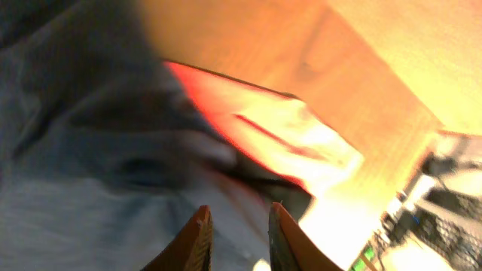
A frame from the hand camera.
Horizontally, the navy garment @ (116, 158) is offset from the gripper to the left.
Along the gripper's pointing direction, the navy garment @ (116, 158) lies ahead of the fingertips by 0.154 meters.
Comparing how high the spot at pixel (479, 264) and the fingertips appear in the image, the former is lower.
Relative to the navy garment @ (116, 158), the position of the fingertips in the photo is lower.
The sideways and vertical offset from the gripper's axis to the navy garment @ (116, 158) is 0.132 meters to the left and 0.060 meters down.
